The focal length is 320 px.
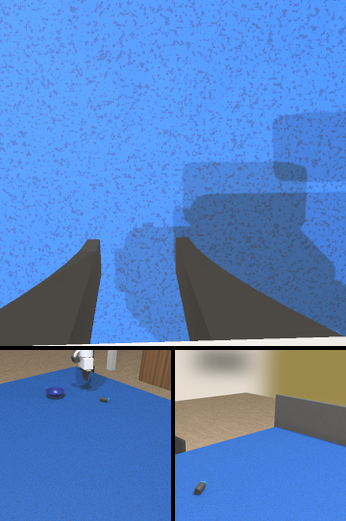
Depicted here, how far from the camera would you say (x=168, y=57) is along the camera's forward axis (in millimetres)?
136

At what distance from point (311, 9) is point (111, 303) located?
16.1 centimetres

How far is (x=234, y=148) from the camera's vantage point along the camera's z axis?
14.7 centimetres

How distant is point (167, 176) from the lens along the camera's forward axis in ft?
0.485

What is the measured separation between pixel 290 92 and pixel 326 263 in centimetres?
8.4

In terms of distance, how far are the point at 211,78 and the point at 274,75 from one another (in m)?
0.026

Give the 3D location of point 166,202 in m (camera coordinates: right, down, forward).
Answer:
(-0.003, 0.014, 0.151)

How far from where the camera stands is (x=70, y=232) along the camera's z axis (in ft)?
0.495

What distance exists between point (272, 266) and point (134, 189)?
0.077m

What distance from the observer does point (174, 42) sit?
5.32 inches

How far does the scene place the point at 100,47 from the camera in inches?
5.25

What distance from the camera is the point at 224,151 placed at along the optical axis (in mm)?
147

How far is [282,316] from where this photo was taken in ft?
0.190

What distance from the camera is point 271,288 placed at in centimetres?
16.4

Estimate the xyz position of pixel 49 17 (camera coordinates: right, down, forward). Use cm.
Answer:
(-5.2, -6.5, 12.9)

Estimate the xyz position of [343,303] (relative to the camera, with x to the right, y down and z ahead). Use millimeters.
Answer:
(84, 65, 168)
